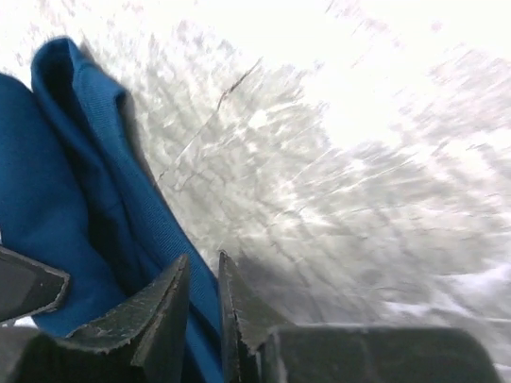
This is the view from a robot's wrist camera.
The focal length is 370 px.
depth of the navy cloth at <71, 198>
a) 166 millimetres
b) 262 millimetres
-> a) 166 millimetres
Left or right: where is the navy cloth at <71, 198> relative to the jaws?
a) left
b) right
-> a) left
